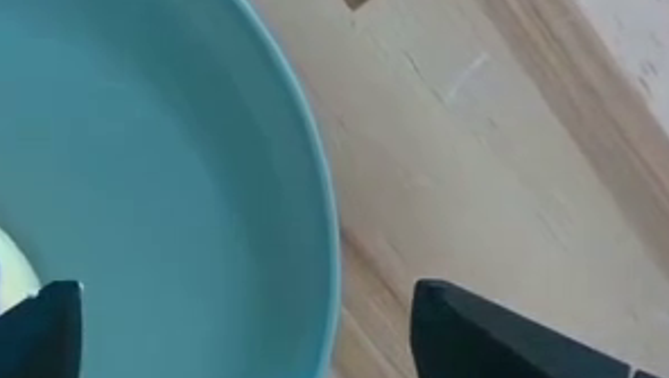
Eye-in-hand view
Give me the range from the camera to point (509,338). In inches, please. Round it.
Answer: approx. 4 in
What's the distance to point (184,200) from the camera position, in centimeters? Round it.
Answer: approx. 17 cm
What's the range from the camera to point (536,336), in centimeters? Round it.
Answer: approx. 9 cm
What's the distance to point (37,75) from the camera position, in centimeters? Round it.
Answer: approx. 17 cm
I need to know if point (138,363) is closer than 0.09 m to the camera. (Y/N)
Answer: N
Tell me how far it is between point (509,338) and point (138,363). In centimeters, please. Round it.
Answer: approx. 11 cm
